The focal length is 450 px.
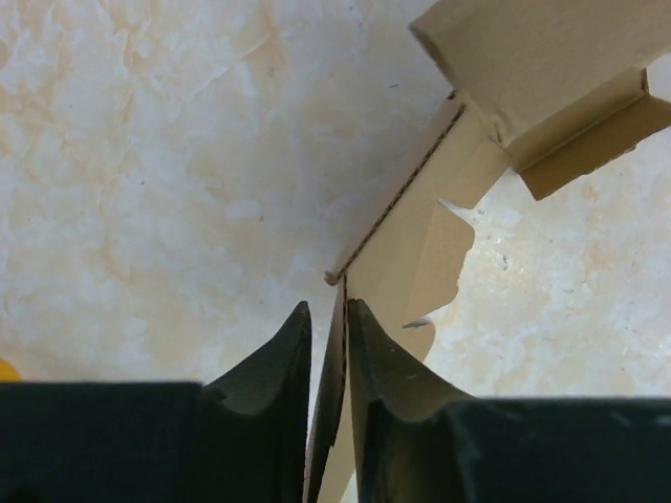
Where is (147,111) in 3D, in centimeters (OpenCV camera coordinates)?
(-13.2, -9.8, 31.6)

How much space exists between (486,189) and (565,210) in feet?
0.189

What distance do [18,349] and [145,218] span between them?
16.1 centimetres

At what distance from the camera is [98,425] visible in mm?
32

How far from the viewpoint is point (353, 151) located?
0.314 metres

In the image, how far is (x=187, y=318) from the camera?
349 millimetres

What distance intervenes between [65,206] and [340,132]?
21.2cm

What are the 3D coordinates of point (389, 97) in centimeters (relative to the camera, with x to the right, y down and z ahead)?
(3.6, -10.3, 30.4)

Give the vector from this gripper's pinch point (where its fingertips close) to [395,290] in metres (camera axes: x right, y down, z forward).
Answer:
(0.042, 0.007, 0.160)

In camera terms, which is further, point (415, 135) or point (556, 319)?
point (556, 319)

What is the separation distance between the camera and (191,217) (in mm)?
331

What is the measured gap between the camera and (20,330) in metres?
0.361

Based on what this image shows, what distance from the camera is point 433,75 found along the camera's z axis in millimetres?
300

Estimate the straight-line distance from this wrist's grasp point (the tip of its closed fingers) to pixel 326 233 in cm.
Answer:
18.2

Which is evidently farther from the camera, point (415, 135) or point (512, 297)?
point (512, 297)

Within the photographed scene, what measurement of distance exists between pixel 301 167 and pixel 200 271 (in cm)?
11.0

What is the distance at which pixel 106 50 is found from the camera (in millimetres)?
308

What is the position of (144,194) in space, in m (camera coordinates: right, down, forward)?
(-0.140, -0.042, 0.329)

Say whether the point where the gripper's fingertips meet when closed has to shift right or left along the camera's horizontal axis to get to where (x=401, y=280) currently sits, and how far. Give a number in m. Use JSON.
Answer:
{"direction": "right", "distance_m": 0.045}

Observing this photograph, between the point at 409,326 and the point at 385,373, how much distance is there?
0.243 metres

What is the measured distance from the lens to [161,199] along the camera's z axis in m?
0.330

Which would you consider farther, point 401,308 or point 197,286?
point 197,286

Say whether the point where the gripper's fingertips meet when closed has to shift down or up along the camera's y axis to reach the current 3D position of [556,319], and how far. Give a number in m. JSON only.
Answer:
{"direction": "down", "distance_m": 0.030}

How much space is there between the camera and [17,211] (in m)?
0.338

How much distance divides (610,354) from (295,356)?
0.324 meters
